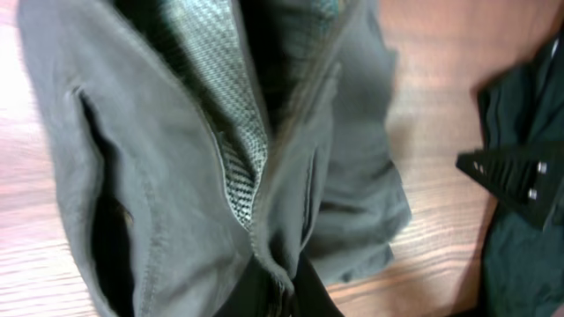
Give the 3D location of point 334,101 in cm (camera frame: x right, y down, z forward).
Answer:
(5.1, -5.7, 28.1)

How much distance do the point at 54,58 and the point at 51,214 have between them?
124 millimetres

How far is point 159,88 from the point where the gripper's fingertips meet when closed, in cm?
17.1

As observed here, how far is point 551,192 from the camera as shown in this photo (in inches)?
7.85

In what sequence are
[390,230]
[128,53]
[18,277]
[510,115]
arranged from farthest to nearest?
[510,115] → [390,230] → [18,277] → [128,53]

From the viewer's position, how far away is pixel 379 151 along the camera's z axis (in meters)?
0.31

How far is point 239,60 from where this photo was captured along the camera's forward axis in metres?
0.21

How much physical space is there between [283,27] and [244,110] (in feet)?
0.30

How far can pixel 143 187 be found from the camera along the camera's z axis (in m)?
0.23

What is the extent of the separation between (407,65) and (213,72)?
0.21 m

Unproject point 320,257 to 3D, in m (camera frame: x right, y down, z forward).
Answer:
(0.042, 0.110, 0.320)

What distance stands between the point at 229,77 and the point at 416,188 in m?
0.27

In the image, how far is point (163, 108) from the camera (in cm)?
21.5

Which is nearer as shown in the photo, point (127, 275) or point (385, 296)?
point (127, 275)

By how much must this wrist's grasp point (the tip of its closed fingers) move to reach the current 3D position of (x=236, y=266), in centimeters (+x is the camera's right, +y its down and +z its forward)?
(-3.9, 5.9, 15.3)

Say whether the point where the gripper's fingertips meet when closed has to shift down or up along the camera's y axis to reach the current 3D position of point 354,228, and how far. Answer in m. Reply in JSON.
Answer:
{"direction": "down", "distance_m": 0.045}

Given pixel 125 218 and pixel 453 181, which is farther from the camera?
pixel 453 181

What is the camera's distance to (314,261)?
319mm

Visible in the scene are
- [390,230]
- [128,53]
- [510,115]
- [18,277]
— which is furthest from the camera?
[510,115]

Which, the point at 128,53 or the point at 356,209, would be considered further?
the point at 356,209

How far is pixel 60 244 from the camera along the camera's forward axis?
240 millimetres

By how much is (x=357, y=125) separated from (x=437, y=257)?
24.6 centimetres

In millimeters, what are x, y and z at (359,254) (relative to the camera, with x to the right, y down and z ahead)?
(89, 111, 332)

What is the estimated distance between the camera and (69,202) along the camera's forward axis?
226 millimetres

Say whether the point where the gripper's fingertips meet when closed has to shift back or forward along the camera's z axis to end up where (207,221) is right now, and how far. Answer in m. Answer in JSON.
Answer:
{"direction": "forward", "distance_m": 0.142}

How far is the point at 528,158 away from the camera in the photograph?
0.694 feet

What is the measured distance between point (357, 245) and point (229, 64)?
24.3cm
